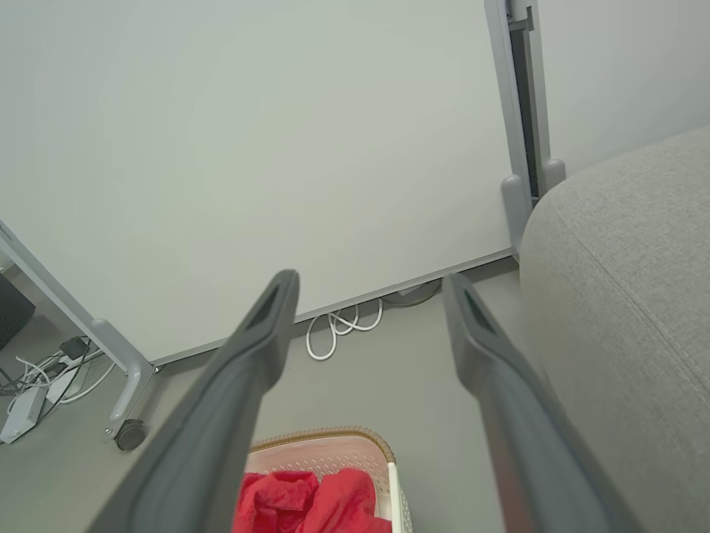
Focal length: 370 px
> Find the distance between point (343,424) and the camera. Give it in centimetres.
Around 66 cm.
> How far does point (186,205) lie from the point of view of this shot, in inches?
Around 27 in.
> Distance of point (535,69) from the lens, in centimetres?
Around 56 cm.
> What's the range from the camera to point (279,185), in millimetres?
Around 670 mm.
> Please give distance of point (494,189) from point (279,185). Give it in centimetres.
Around 41 cm.
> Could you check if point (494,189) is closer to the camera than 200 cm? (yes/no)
Yes.
